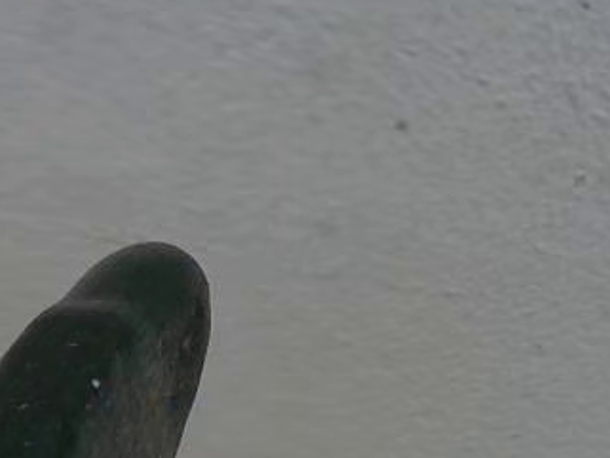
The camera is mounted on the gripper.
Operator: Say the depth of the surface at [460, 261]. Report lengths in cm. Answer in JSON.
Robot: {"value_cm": 19.0}
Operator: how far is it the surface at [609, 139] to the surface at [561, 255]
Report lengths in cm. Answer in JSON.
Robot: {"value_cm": 3.3}
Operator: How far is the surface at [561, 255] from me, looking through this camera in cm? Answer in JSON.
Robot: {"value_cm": 18.7}
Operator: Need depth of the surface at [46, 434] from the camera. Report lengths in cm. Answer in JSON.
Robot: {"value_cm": 6.4}
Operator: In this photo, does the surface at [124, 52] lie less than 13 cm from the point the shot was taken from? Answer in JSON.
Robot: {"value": false}
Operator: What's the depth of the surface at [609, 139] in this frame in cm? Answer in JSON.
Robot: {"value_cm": 16.9}
